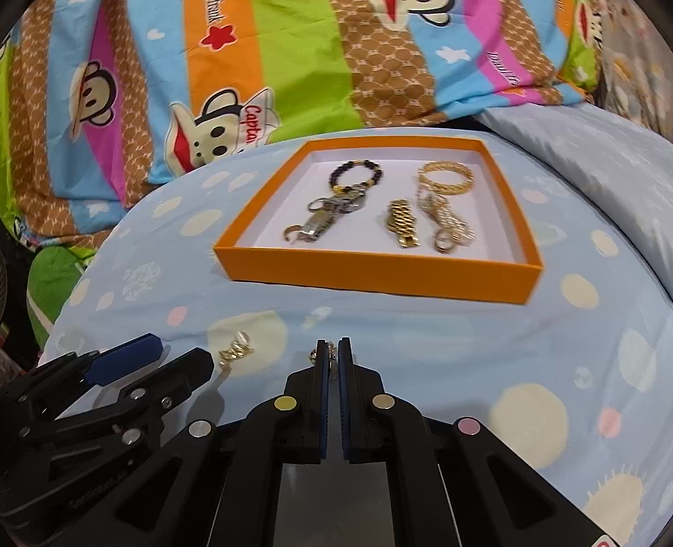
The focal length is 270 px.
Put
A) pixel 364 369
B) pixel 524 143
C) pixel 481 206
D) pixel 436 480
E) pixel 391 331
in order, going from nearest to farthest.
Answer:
1. pixel 436 480
2. pixel 364 369
3. pixel 391 331
4. pixel 481 206
5. pixel 524 143

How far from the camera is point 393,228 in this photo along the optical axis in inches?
7.91

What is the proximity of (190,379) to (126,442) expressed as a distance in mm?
59

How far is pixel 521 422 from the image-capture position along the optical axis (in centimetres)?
9.3

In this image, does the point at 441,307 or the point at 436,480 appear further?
the point at 441,307

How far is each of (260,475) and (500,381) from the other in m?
0.117

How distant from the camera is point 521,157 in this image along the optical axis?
0.280 m

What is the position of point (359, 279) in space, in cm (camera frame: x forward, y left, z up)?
(15.8, -1.3, -0.4)

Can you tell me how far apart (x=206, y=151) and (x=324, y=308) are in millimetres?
394

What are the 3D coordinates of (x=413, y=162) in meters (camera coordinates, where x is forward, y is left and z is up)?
(0.282, -0.086, 0.125)

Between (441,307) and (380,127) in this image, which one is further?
(380,127)

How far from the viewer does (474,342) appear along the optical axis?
12.8 centimetres

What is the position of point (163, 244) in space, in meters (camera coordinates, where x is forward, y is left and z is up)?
(0.256, 0.189, 0.033)

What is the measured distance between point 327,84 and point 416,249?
361 mm

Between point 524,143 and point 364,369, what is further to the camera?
point 524,143

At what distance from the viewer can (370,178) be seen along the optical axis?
268 millimetres

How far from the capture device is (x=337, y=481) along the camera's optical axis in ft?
0.308

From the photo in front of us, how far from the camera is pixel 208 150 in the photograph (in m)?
0.400

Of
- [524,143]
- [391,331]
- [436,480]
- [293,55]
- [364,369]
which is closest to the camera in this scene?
[436,480]

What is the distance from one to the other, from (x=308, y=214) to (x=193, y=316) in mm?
130

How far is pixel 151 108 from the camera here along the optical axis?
365 millimetres

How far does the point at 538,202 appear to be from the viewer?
20.6 centimetres

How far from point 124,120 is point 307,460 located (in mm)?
682
